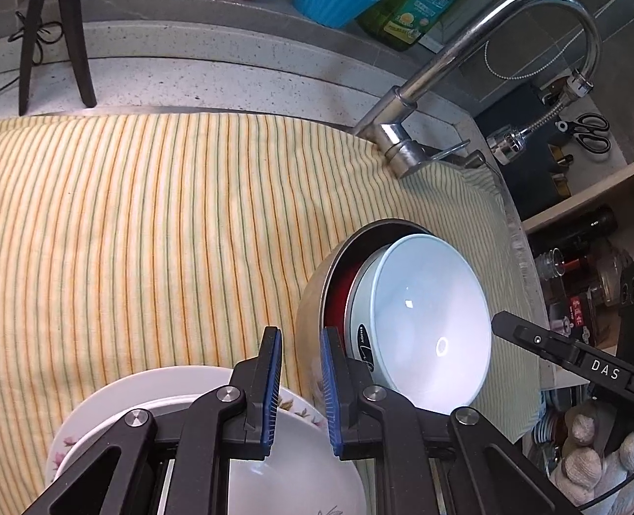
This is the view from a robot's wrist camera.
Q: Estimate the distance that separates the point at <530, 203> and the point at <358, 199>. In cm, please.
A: 44.8 cm
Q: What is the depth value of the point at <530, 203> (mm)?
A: 494 mm
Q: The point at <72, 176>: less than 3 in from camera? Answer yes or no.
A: no
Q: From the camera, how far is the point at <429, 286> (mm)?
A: 172 mm
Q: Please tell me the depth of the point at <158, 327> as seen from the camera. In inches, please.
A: 6.5 in
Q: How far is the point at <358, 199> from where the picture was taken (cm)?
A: 28.9 cm
